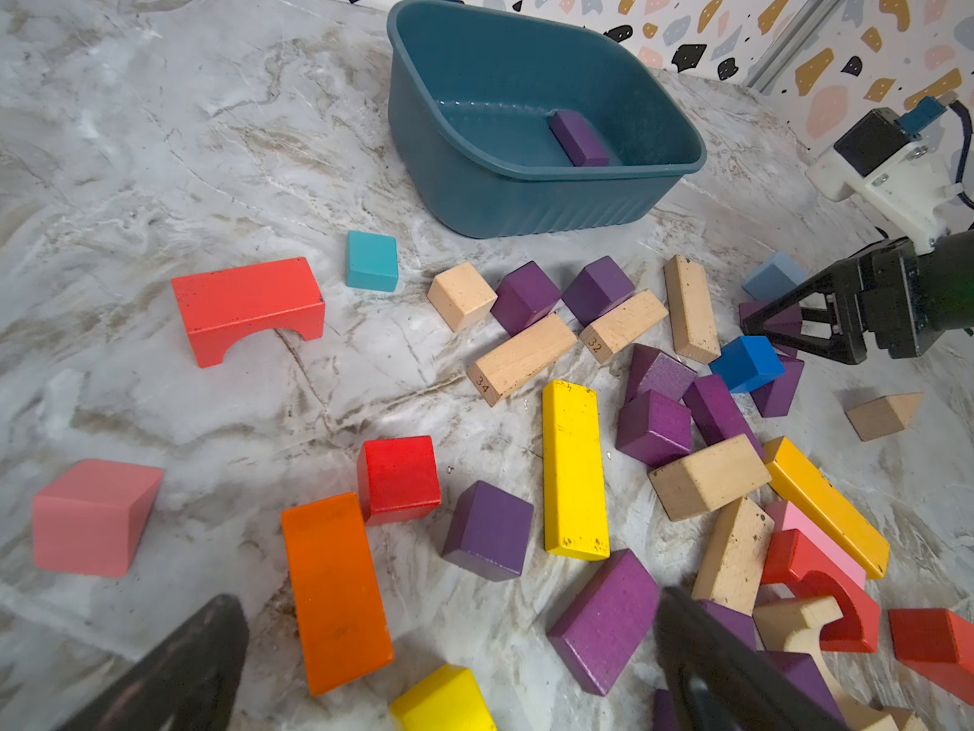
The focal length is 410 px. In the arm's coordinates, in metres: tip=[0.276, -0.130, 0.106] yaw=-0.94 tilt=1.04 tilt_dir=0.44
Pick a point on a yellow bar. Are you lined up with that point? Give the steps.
Yellow bar: at (800, 483)
Where the gripper would land, going straight down: (383, 621)
Error right in the image: about 0.261 m
Error up in the image: about 0.074 m
Image right, in the arm's axes = (cos(yaw), sin(yaw)) = (cos(-0.94), sin(-0.94)) = (0.590, -0.808)
Image up, in the arm's axes = (-sin(yaw), cos(yaw)) = (0.808, 0.590)
Move = error right * image right + error up * image up = 0.261 * (0.590, -0.808) + 0.074 * (0.808, 0.590) = (0.214, -0.167) m
Goal = tip + move = (0.276, -0.130) + (0.214, -0.167) = (0.490, -0.297) m
Length of the move = sqrt(0.214^2 + (-0.167)^2) = 0.271 m
Lined up (within 0.02 m)? 0.271 >= 0.02, so no
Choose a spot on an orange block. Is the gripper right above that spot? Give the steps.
Orange block: at (346, 641)
Where the gripper would land, going straight down: (383, 621)
Error right in the image: about -0.017 m
Error up in the image: about -0.006 m
Image right, in the arm's axes = (cos(yaw), sin(yaw)) = (cos(-0.94), sin(-0.94)) = (0.590, -0.808)
Image up, in the arm's axes = (-sin(yaw), cos(yaw)) = (0.808, 0.590)
Move = error right * image right + error up * image up = -0.017 * (0.590, -0.808) + (-0.006) * (0.808, 0.590) = (-0.015, 0.010) m
Goal = tip + move = (0.276, -0.130) + (-0.015, 0.010) = (0.261, -0.120) m
Length of the move = sqrt((-0.015)^2 + 0.010^2) = 0.018 m
Lined up (within 0.02 m)? 0.018 < 0.02, so yes
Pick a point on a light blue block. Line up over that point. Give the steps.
Light blue block: at (370, 247)
Where the gripper would land, going straight down: (383, 621)
Error right in the image: about -0.027 m
Error up in the image: about 0.173 m
Image right, in the arm's axes = (cos(yaw), sin(yaw)) = (cos(-0.94), sin(-0.94)) = (0.590, -0.808)
Image up, in the arm's axes = (-sin(yaw), cos(yaw)) = (0.808, 0.590)
Move = error right * image right + error up * image up = -0.027 * (0.590, -0.808) + 0.173 * (0.808, 0.590) = (0.124, 0.124) m
Goal = tip + move = (0.276, -0.130) + (0.124, 0.124) = (0.400, -0.006) m
Length of the move = sqrt(0.124^2 + 0.124^2) = 0.175 m
Lined up to begin with (within 0.02 m)? 0.175 >= 0.02, so no
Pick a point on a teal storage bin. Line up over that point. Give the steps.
Teal storage bin: at (487, 69)
Where the gripper would land, going straight down: (383, 621)
Error right in the image: about 0.047 m
Error up in the image: about 0.373 m
Image right, in the arm's axes = (cos(yaw), sin(yaw)) = (cos(-0.94), sin(-0.94)) = (0.590, -0.808)
Image up, in the arm's axes = (-sin(yaw), cos(yaw)) = (0.808, 0.590)
Move = error right * image right + error up * image up = 0.047 * (0.590, -0.808) + 0.373 * (0.808, 0.590) = (0.329, 0.182) m
Goal = tip + move = (0.276, -0.130) + (0.329, 0.182) = (0.605, 0.052) m
Length of the move = sqrt(0.329^2 + 0.182^2) = 0.376 m
Lined up to begin with (within 0.02 m)? 0.376 >= 0.02, so no
